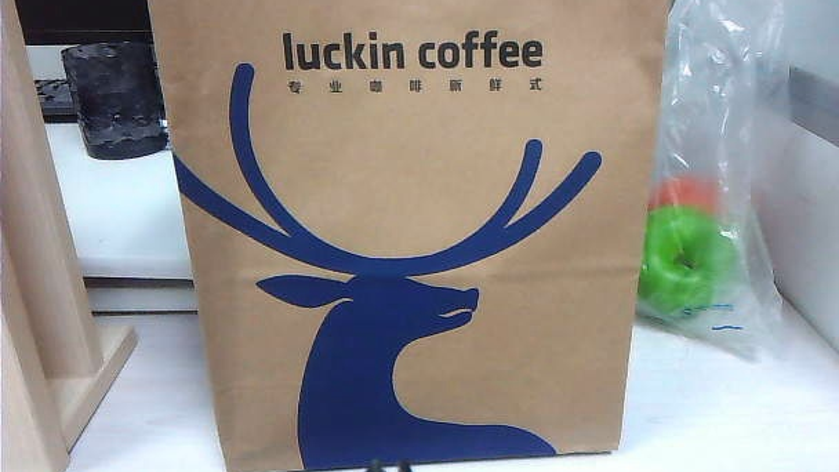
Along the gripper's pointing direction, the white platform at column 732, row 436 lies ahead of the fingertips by 19 cm.
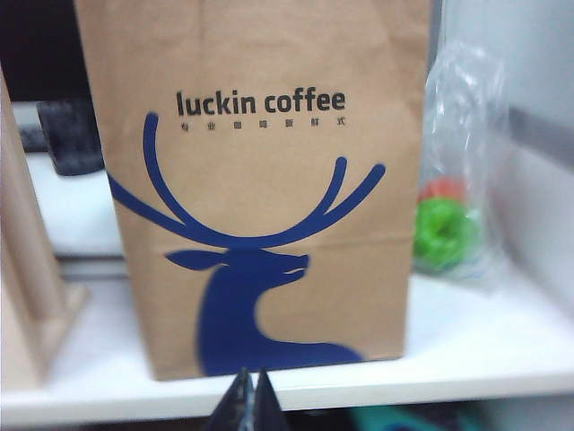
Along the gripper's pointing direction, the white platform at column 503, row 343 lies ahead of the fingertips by 20 cm.
